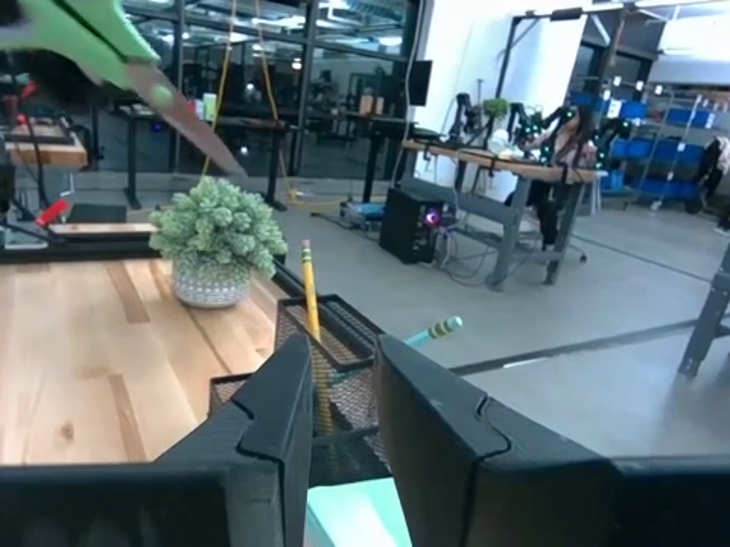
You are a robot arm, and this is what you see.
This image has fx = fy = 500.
Q: The green-handled scissors near <81, 29>: how far above or below the gripper axis, as the wrist camera sees it, in cm? A rough figure will do.
A: Up by 8 cm
Q: Sideways distance, fingertips to the green-handled scissors near <81, 29>, in cm? A rough figure will do.
A: Left by 11 cm
Q: Would the hand remain short of the green-handled scissors near <81, 29> following a 30 cm forward move along its axis?
A: No
